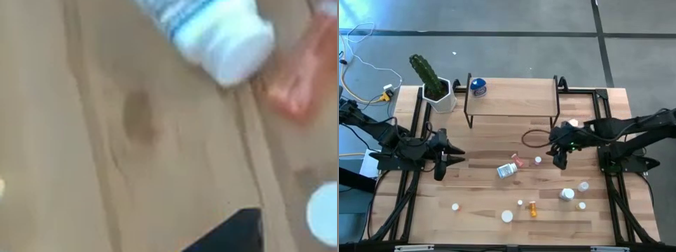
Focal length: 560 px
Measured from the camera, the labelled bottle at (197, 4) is 294 millimeters away.
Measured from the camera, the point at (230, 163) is 304 millimeters away.
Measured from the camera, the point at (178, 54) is 335 millimeters away.
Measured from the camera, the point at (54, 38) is 366 millimeters away.
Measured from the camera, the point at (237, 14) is 288 millimeters away.
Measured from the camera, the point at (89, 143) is 337 millimeters away.
